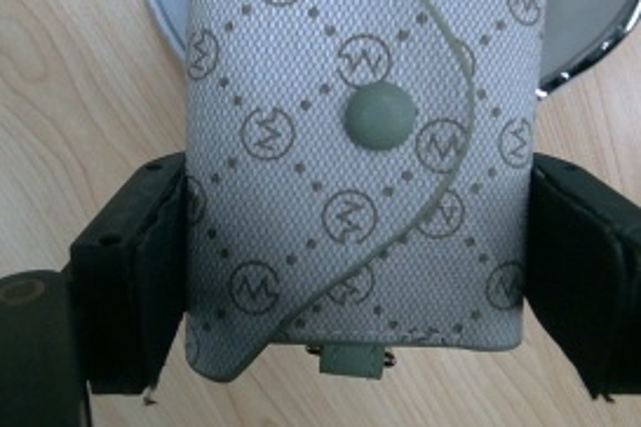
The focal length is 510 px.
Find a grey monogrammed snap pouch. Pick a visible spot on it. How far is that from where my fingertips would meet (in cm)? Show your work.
Where the fingertips would meet: at (351, 181), depth ≈ 11.2 cm
Grey monogrammed snap pouch: at (360, 106), depth ≈ 7.8 cm
Ahead = object depth - fingertip depth = 7.8 - 11.2 = -3.4 cm
Right of the fingertips ≈ -0.1 cm
Down from the fingertips ≈ -1.3 cm
Straight-line distance = √(ahead² + right² + down²) = √((-3.4)² + (-0.1)² + (-1.3)²) = 3.6 cm
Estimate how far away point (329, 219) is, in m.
0.081
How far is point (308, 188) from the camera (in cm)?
8.1
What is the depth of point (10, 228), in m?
0.187
